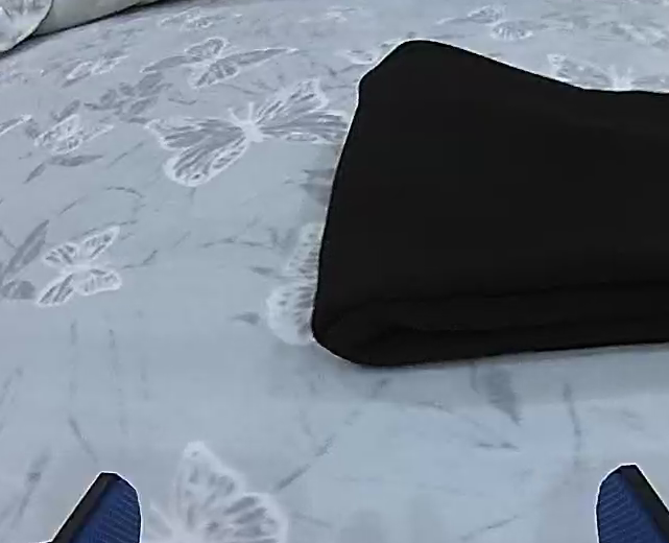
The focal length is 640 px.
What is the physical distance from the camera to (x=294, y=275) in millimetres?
299

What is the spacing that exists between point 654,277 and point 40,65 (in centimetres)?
70.8

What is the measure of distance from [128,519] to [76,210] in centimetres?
30.9

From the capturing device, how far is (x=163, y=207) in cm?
36.6

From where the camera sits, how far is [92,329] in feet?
0.927

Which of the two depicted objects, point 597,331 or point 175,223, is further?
point 175,223

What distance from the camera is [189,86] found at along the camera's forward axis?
0.536m

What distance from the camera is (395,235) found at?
24.8cm

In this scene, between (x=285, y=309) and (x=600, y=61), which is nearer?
(x=285, y=309)

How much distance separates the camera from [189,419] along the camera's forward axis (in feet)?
0.769

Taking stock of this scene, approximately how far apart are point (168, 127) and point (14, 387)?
259 millimetres

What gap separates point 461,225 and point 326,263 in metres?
0.054

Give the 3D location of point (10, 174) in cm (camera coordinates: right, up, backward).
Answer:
(-24.5, 7.5, -44.3)

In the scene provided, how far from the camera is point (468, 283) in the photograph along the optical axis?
226 millimetres

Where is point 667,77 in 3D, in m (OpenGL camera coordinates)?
(0.276, 0.167, -0.476)

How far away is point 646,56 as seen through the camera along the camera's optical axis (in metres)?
0.513

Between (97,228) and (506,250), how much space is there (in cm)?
23.8

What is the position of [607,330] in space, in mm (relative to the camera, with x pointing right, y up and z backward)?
(104, -22, -230)

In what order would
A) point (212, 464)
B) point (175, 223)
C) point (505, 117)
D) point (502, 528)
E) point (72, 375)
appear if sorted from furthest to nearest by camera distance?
point (175, 223) → point (505, 117) → point (72, 375) → point (212, 464) → point (502, 528)

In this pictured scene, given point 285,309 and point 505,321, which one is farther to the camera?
point 285,309

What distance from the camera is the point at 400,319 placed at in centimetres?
23.0

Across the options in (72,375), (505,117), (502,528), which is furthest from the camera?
(505,117)

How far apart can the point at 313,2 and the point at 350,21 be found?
11.5 centimetres
